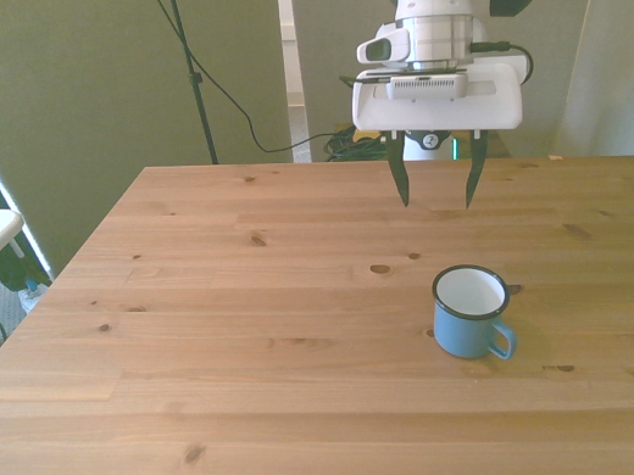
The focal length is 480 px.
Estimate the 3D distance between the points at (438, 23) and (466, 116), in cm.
10.7
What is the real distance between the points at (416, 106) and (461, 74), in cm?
6.2
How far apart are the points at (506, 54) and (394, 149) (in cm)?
16.7
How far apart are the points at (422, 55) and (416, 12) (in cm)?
4.4
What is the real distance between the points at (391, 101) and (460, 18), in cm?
11.8
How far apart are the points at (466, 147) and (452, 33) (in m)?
0.132
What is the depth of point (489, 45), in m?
0.532
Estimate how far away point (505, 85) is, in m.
0.527
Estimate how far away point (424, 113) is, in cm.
56.2
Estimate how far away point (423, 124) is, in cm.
56.7
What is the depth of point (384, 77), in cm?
56.1
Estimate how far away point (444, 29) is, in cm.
50.8
